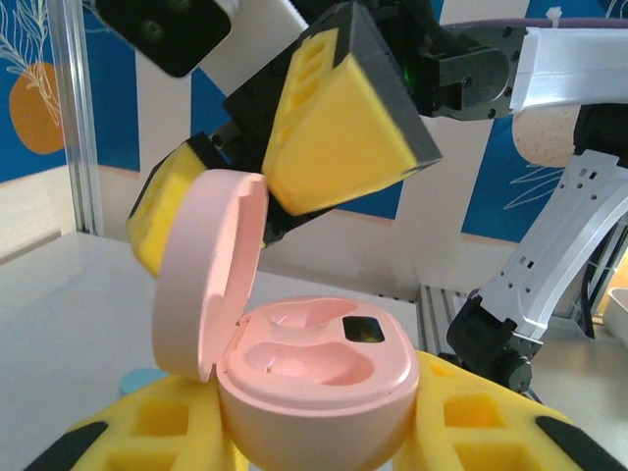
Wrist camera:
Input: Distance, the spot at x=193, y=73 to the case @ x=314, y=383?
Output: ~74.5 centimeters
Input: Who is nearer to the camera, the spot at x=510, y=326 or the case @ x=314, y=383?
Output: the case @ x=314, y=383
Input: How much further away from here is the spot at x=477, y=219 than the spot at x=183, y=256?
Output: ~64.2 centimeters
